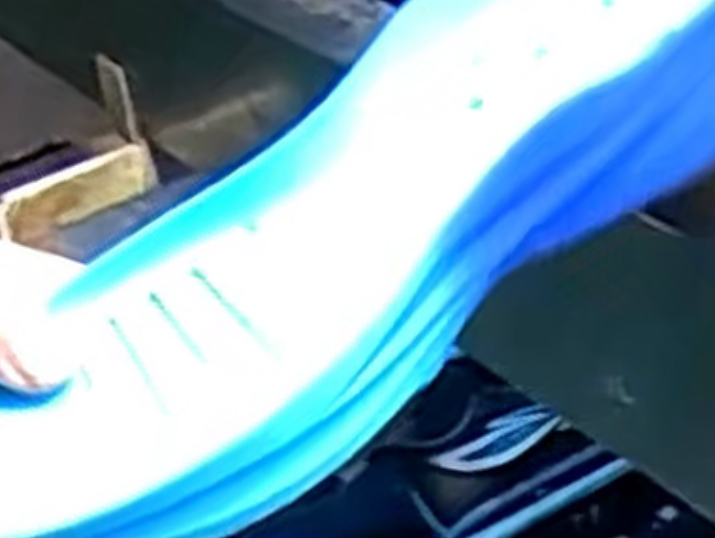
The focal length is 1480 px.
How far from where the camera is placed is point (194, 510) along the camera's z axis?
32.1cm

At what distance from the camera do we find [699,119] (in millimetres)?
333

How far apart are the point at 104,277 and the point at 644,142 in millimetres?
143

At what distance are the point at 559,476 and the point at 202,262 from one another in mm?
680

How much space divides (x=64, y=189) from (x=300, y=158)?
350 millimetres

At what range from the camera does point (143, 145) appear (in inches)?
27.59

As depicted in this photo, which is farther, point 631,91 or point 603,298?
point 603,298

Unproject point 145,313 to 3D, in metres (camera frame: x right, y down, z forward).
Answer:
(-0.055, 0.012, 0.384)

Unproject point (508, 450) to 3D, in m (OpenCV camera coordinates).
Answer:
(0.106, 0.127, 1.029)

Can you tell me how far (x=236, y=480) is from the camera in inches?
12.65

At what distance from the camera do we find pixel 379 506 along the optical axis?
104.3 centimetres

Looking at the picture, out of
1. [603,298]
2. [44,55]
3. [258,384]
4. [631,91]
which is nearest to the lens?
[631,91]

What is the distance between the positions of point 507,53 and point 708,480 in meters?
0.140

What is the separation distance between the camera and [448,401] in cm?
104.5

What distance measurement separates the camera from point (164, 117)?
2.279 ft

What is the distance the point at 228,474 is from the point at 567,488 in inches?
29.03

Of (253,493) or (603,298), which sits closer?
(253,493)

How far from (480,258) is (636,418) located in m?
0.136

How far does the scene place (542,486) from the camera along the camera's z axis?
1.020m

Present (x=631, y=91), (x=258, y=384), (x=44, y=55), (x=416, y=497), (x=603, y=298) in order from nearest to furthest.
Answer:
(x=631, y=91), (x=258, y=384), (x=603, y=298), (x=44, y=55), (x=416, y=497)

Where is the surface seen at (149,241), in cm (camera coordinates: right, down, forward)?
(-5.4, -0.7, 38.4)

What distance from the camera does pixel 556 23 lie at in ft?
1.233
